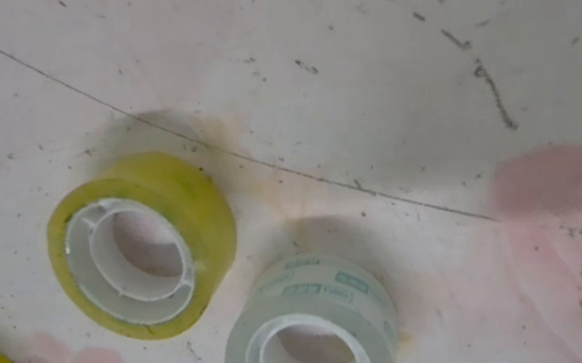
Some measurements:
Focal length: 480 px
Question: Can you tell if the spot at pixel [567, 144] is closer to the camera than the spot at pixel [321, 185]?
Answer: yes

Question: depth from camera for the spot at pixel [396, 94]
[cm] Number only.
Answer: 11.7

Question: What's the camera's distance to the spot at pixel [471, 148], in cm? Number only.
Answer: 11.8

